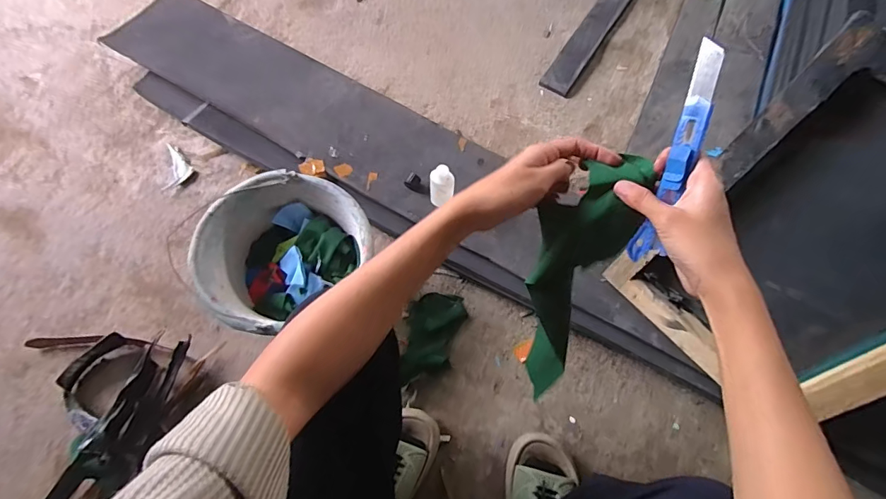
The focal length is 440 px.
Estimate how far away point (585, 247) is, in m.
0.44
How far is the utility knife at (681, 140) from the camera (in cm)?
34.8
